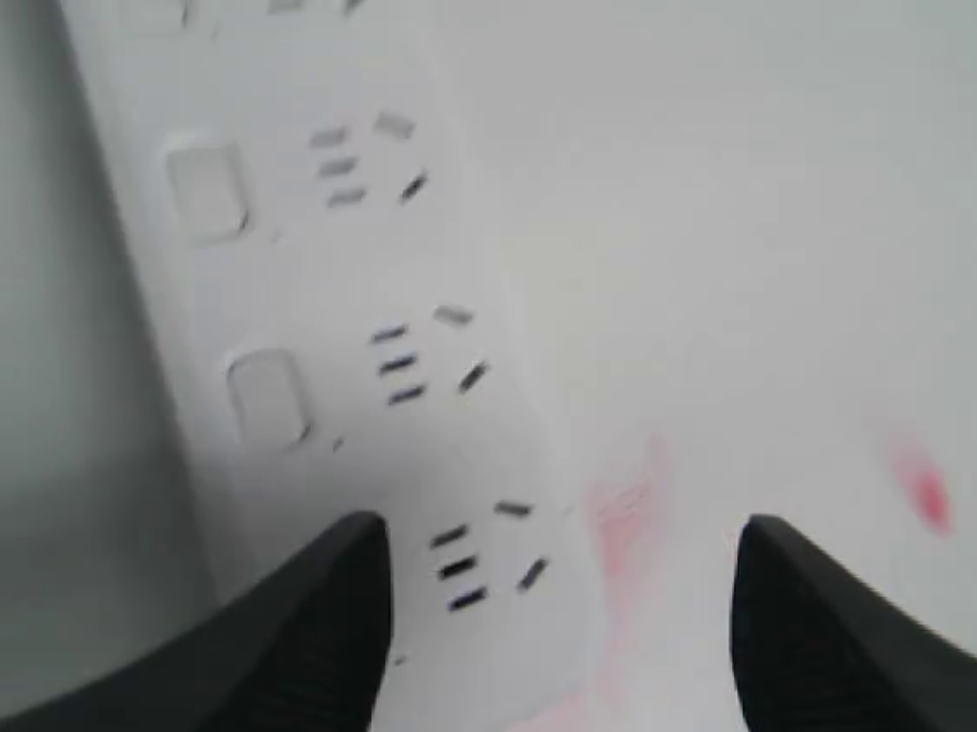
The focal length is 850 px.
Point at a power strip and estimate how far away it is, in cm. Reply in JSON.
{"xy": [321, 302], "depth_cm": 17.0}
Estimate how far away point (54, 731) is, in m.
0.063
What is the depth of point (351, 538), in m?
0.105
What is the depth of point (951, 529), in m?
0.269
